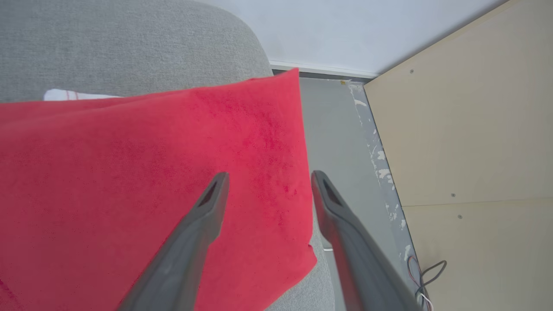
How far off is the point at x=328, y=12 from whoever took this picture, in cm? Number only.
47.5
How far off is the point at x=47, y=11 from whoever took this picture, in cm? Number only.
16.6
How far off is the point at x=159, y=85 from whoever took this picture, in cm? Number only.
20.0
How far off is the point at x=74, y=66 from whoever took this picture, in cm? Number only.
16.7
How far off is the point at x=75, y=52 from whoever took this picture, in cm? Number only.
17.0
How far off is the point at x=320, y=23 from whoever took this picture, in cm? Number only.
50.1
